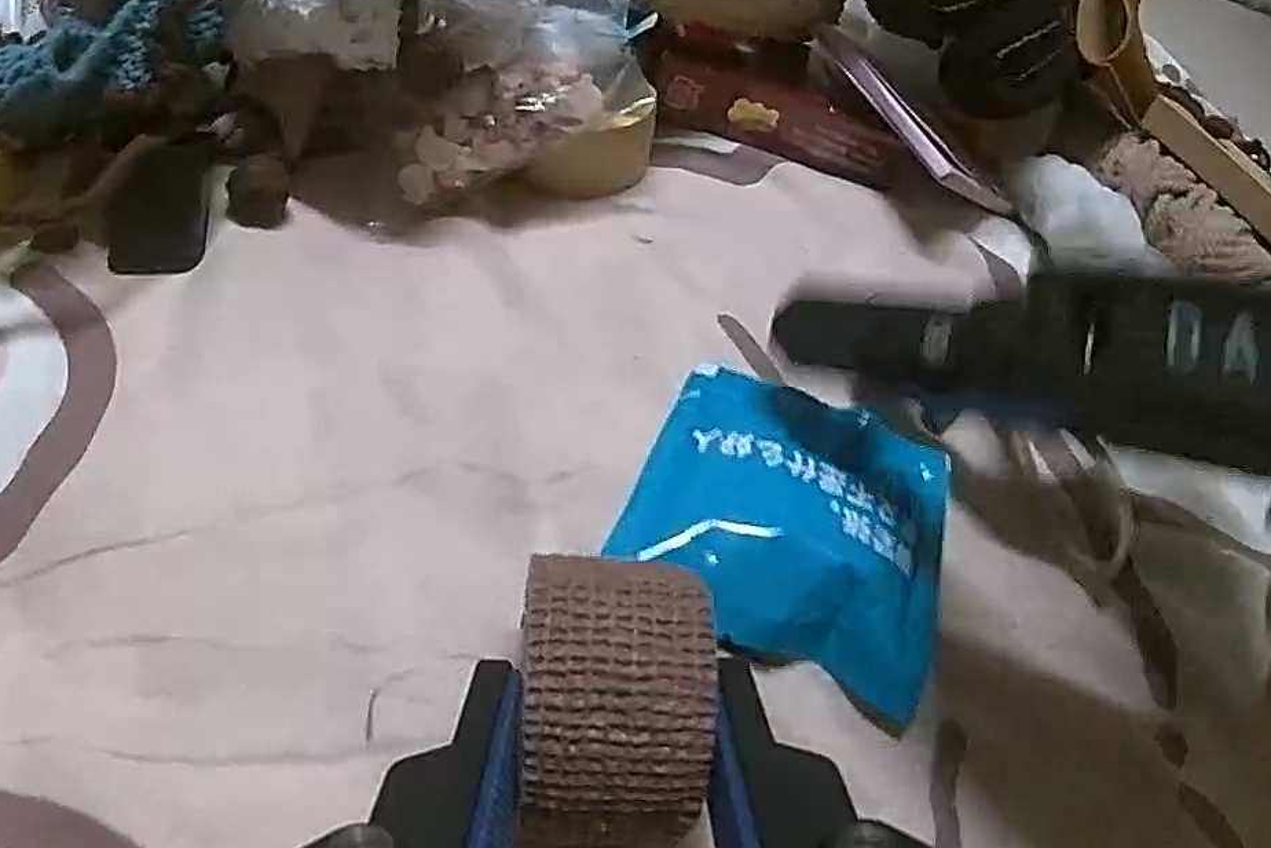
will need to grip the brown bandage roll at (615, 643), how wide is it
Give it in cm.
Roughly 2.5 cm.
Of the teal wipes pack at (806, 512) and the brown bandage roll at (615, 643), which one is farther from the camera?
The teal wipes pack.
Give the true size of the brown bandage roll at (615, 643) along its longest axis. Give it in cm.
Roughly 4.0 cm.
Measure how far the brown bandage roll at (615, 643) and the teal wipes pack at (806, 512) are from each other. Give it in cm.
Roughly 6.0 cm.
